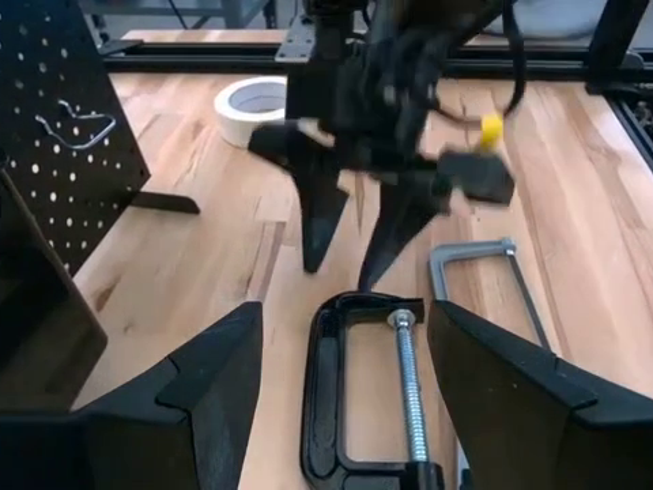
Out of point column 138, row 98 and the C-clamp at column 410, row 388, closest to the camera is the C-clamp at column 410, row 388.
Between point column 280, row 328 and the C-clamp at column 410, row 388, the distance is 10.7 centimeters.
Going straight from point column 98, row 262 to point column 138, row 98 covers 32.2 centimeters.
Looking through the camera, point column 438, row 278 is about 36.4 centimeters away.
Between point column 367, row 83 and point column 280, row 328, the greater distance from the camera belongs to point column 280, row 328.
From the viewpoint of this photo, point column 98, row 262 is 38.9 centimeters away.
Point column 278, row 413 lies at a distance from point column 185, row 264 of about 16.3 centimeters.
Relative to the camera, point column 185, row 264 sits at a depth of 38.6 centimeters.
